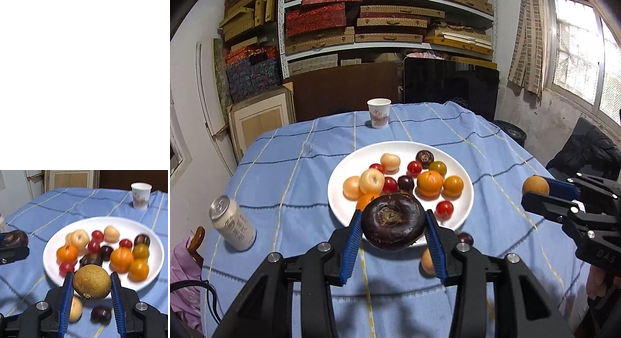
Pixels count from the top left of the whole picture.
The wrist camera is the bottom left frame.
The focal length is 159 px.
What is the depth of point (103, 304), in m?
0.259
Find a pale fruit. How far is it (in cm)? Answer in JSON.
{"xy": [75, 309], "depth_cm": 22.5}
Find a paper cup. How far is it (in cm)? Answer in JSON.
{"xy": [140, 196], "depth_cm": 51.8}
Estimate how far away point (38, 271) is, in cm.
33.4
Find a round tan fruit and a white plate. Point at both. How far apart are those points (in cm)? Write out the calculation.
Round tan fruit: at (91, 281), depth ≈ 10.5 cm
White plate: at (156, 251), depth ≈ 32.4 cm
Offset in the image plane ≈ 13.9 cm
Depth offset = 32.4 - 10.5 = 21.9 cm
Straight-line distance = √(offset in the image plane² + depth offset²) = √(13.9² + 21.9²) = 25.9 cm
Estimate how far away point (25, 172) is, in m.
1.469
